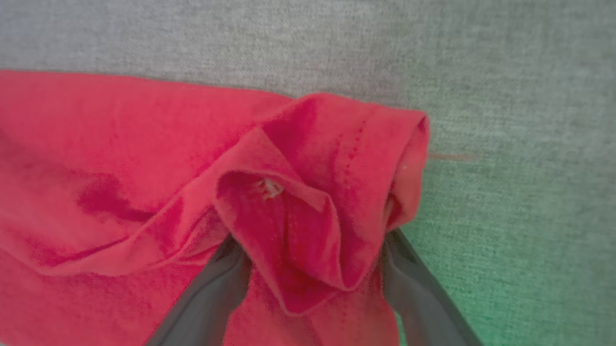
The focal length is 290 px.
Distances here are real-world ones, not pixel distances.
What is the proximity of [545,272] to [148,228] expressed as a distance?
0.422 ft

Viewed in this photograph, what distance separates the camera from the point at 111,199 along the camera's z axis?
12.1 cm

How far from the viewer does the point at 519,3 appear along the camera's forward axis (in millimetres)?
84

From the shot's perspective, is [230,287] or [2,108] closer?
[230,287]

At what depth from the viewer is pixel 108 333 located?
118mm

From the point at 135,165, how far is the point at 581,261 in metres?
0.156

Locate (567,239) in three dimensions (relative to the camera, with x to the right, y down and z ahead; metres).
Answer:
(0.074, 0.019, 0.080)

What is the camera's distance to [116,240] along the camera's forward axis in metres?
0.118

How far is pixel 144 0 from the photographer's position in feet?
0.375

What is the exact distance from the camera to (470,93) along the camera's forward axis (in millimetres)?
86

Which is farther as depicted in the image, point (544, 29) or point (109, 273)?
point (109, 273)

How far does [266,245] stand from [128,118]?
78 mm

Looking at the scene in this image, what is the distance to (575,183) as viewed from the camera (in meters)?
0.080

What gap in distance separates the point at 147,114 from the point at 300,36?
0.066 metres

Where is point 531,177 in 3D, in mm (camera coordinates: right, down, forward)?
(65, 1, 82)

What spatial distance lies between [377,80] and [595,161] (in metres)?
0.066

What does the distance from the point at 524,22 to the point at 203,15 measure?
0.107m

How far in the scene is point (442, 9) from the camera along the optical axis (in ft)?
0.289

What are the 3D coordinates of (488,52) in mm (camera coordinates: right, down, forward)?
(54, -36, 85)

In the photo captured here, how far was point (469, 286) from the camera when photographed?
87 mm
